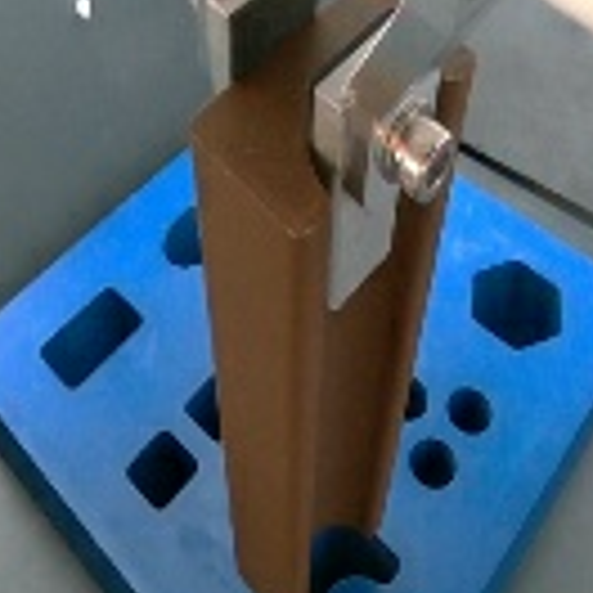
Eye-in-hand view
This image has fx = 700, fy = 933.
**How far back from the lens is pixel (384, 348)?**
about 182 millimeters

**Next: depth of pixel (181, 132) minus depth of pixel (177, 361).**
about 108 millimeters

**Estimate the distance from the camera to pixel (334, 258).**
about 129 millimeters

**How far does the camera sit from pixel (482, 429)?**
about 305 millimeters

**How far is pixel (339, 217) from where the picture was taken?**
about 125 millimeters

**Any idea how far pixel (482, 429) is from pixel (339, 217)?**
about 202 millimeters

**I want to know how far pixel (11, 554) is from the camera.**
about 315 millimeters

